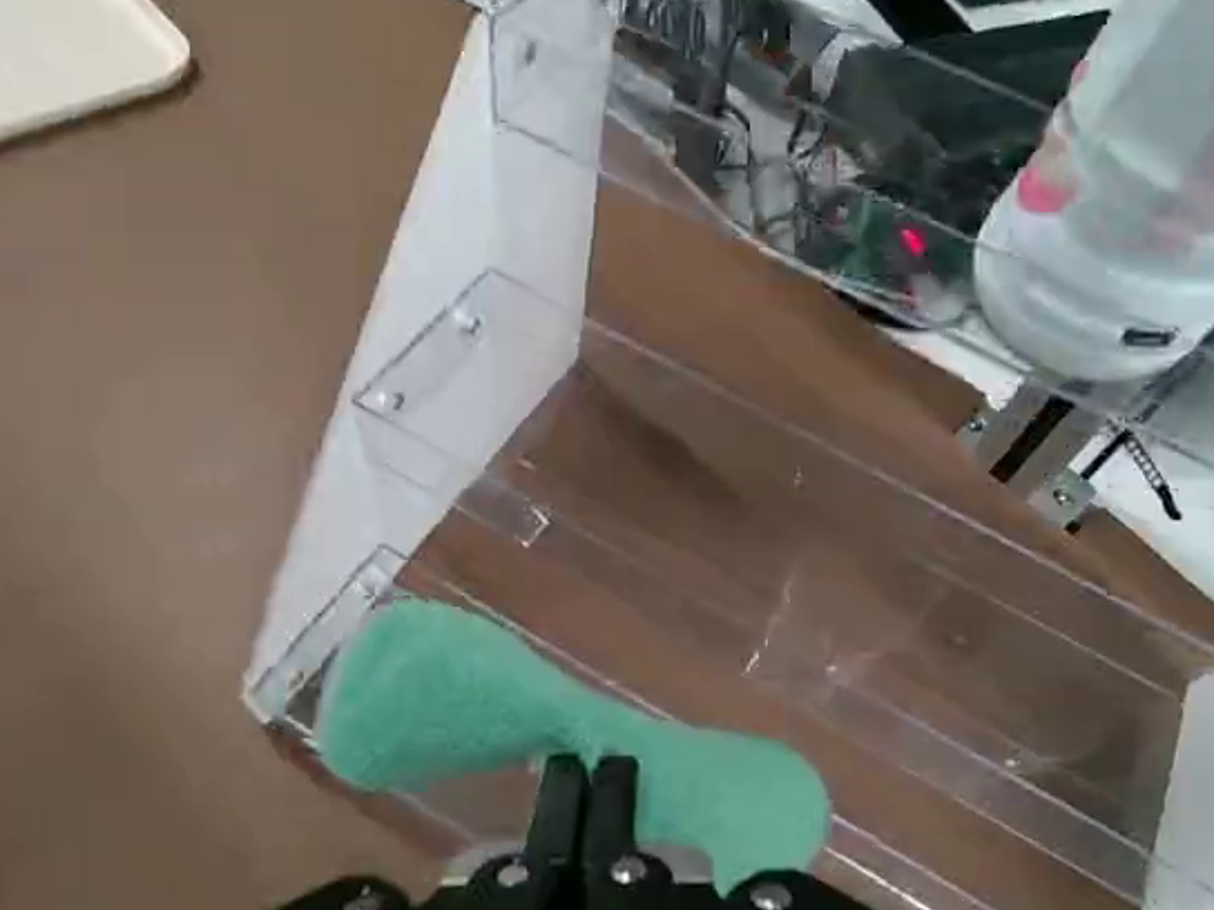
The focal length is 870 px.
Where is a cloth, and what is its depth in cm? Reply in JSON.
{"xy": [516, 719], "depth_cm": 15.7}
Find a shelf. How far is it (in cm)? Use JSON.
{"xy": [822, 592], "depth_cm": 40.9}
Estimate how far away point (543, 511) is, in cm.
41.2
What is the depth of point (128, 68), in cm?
53.2
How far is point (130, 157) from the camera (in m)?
0.499
